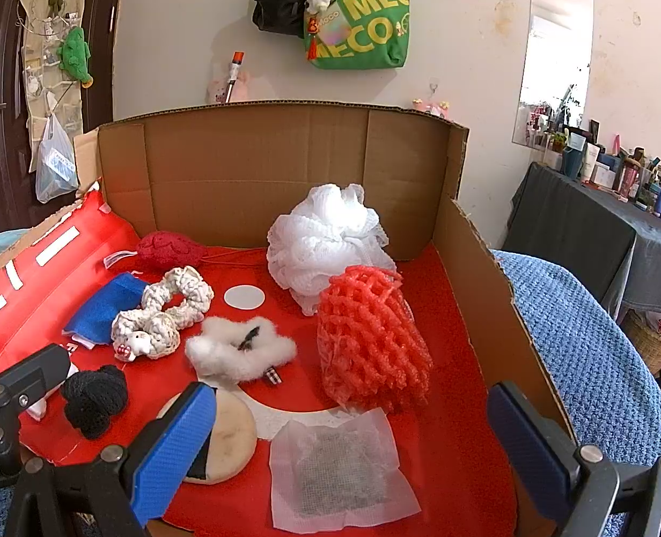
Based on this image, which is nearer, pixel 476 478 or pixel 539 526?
pixel 539 526

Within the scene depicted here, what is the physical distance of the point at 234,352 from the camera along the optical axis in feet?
0.55

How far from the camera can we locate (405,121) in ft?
0.79

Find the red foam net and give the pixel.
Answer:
(373,341)

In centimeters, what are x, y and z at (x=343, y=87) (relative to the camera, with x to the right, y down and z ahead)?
(3.8, -64.6, 104.7)

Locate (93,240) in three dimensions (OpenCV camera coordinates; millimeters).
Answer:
(-236, -32, 264)

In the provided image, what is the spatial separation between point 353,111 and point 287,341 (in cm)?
18.2

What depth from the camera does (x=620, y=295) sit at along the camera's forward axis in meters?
0.54

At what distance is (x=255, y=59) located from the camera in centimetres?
102.4

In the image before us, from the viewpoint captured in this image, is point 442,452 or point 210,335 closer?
point 442,452

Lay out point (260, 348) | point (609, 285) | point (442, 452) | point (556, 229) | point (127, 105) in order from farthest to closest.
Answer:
point (127, 105) → point (556, 229) → point (609, 285) → point (260, 348) → point (442, 452)

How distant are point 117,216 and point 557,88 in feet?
4.52

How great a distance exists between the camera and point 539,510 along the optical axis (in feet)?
0.18

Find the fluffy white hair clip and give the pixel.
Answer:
(240, 346)

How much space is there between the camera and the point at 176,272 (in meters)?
0.20

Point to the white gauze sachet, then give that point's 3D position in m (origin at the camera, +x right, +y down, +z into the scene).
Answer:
[342,475], at (0.004, 0.089, 0.121)

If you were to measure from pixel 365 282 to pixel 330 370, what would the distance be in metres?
0.05

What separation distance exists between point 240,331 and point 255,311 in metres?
0.04

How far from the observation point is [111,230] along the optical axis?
28.5 centimetres

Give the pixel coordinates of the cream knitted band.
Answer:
(165, 314)

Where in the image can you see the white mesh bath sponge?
(324, 252)

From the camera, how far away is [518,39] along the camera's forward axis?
0.83m
